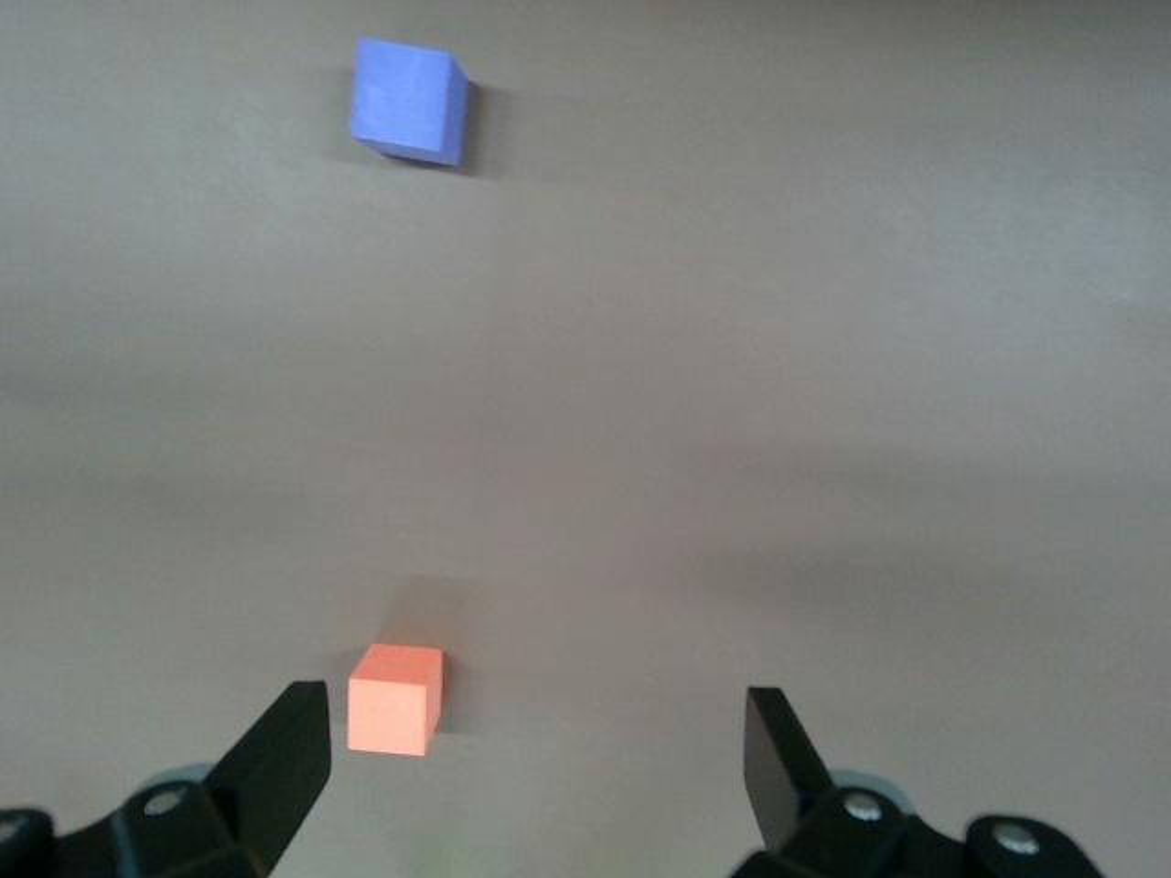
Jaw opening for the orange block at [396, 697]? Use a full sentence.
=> A gripper closing on the orange block at [396, 697] needs an opening of about 7.8 cm.
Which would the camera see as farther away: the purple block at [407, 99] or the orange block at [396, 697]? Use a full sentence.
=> Measured from the camera, the farther of the purple block at [407, 99] and the orange block at [396, 697] is the orange block.
